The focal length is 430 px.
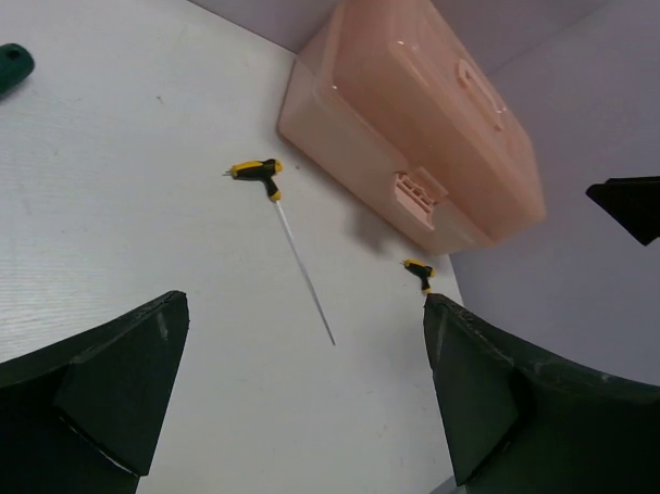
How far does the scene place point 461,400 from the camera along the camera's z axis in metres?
0.109

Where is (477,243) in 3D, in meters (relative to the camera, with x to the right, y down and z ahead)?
(0.249, -0.005, 0.724)

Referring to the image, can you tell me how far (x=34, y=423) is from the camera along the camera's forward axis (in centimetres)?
6.9

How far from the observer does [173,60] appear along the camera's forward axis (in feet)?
1.661

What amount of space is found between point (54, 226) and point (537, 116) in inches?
32.43

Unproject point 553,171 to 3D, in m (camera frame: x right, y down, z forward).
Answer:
(0.419, -0.142, 0.806)

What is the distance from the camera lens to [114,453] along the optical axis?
9.6cm

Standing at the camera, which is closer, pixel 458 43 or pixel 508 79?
pixel 458 43

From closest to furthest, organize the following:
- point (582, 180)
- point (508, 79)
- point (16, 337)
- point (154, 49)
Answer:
1. point (16, 337)
2. point (154, 49)
3. point (582, 180)
4. point (508, 79)

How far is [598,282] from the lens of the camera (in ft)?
2.477

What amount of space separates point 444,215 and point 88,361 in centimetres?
63.8

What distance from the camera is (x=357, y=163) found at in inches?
24.18

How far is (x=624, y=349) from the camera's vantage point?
2.383 feet

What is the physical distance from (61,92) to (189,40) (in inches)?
7.83

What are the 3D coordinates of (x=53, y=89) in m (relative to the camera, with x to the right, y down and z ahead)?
(-0.257, -0.147, 0.389)

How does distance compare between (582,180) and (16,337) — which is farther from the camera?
(582,180)

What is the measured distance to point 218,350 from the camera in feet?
1.400

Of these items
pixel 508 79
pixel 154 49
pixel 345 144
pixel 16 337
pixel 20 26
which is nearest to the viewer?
pixel 16 337

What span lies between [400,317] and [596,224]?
0.398 meters

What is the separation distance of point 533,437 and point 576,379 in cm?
1.2

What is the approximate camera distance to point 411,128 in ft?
1.832

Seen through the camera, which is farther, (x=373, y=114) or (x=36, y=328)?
(x=373, y=114)

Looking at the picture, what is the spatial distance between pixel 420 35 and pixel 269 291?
14.25 inches
